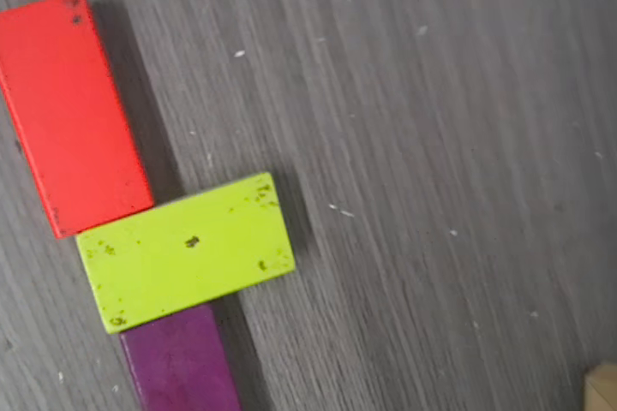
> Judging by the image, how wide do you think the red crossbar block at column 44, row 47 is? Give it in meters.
0.029 m
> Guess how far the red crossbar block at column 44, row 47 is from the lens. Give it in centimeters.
16.2 cm
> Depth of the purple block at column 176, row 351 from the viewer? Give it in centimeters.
17.6 cm
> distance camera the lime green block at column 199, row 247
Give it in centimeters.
17.4 cm
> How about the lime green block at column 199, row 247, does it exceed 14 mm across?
yes
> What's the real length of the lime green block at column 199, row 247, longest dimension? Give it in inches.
2.3 in
